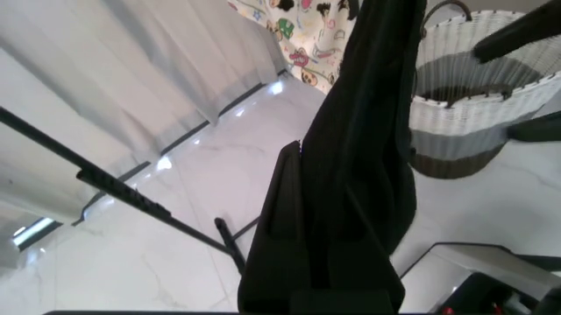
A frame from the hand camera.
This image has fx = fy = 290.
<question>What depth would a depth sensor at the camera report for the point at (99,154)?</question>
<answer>146 centimetres</answer>
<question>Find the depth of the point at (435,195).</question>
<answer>106 centimetres</answer>
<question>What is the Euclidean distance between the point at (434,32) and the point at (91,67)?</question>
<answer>132 centimetres</answer>
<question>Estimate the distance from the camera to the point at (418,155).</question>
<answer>100 centimetres</answer>
